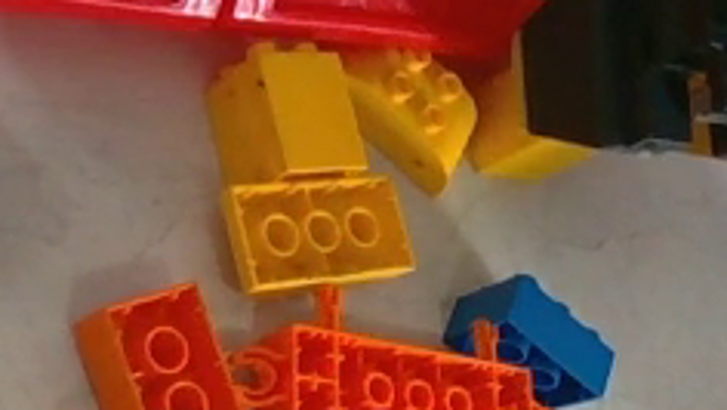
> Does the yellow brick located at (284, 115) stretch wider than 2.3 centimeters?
Yes
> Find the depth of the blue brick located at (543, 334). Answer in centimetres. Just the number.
39.9
